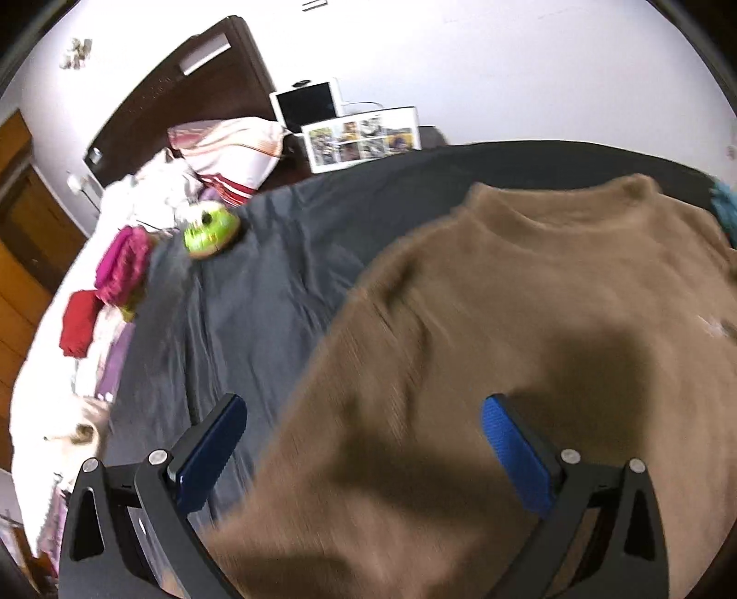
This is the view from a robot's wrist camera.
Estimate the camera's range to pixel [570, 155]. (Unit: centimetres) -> 25 centimetres
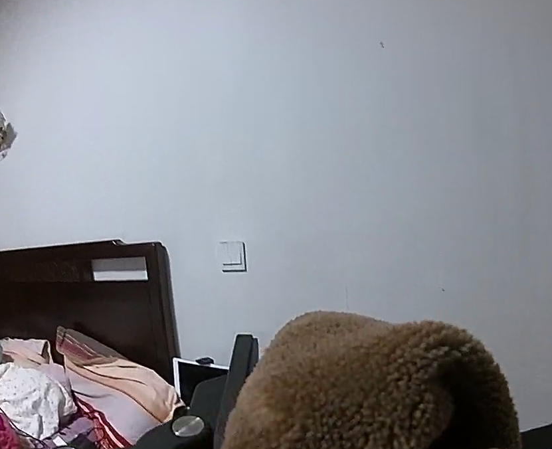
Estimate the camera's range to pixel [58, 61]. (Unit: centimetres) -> 157 centimetres
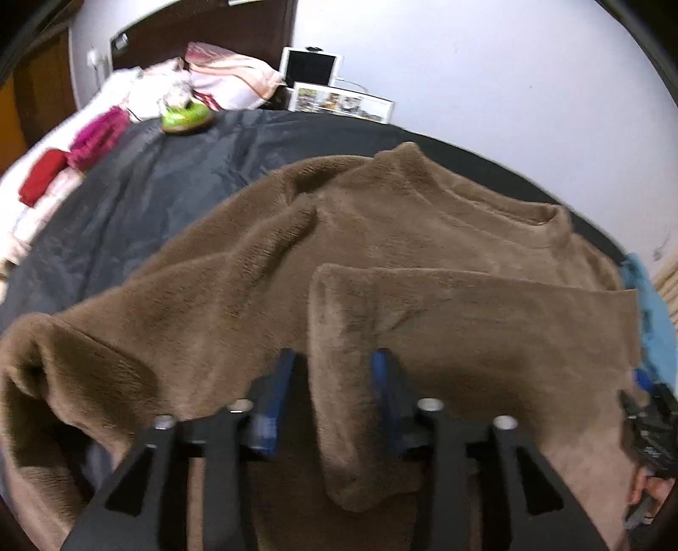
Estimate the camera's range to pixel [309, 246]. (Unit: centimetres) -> 15 centimetres
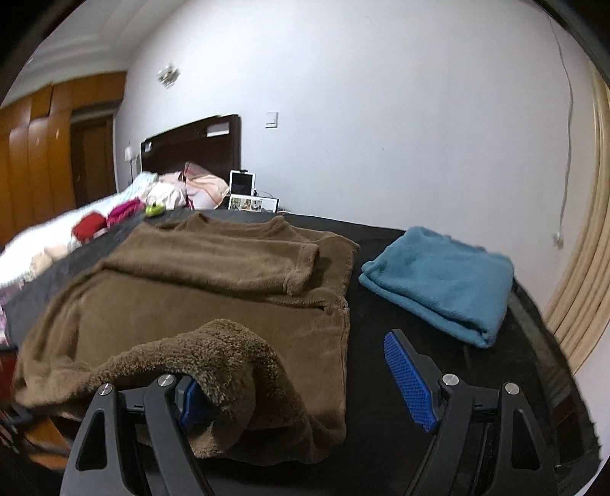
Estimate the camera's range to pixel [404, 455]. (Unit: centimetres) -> 15 centimetres
